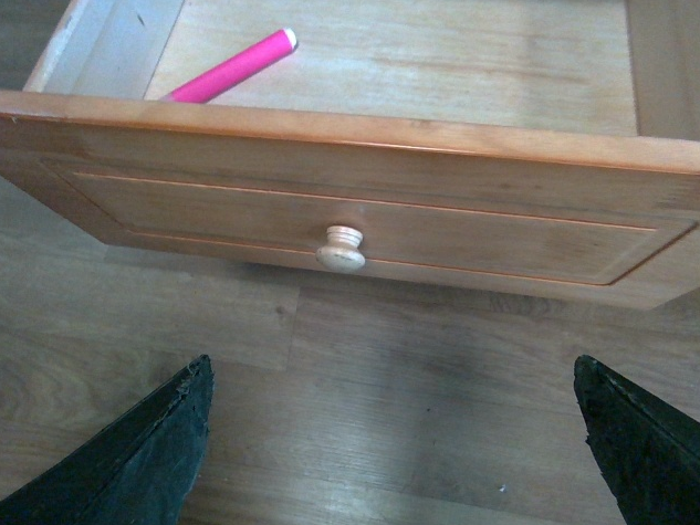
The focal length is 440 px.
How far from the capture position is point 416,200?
188mm

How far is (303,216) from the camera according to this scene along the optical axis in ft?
0.715

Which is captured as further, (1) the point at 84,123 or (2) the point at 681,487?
(1) the point at 84,123

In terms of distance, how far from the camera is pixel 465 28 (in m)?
0.318

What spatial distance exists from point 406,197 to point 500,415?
1.269 ft

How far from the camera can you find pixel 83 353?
557mm

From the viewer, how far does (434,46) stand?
0.316 meters

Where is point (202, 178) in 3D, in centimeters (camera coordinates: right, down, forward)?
(-6.7, -3.8, 20.1)

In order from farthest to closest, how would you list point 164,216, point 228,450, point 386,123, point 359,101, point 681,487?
point 228,450, point 359,101, point 164,216, point 386,123, point 681,487

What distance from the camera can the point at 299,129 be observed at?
163mm

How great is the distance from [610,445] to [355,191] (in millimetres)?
133

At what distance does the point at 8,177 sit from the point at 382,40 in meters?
0.252

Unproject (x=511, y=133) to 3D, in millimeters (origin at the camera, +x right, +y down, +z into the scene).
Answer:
(57, -46, 155)

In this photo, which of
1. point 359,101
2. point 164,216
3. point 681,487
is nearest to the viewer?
point 681,487

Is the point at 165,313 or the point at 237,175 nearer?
the point at 237,175

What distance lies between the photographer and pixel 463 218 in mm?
195

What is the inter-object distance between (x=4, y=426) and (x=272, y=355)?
33.9cm

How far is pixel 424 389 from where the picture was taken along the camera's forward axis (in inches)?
19.85

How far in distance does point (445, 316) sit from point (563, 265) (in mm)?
320

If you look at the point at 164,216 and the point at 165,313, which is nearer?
the point at 164,216

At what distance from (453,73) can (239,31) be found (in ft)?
0.544

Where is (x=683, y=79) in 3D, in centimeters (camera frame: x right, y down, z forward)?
(17.5, -9.6, 23.0)

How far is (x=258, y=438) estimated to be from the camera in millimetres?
500
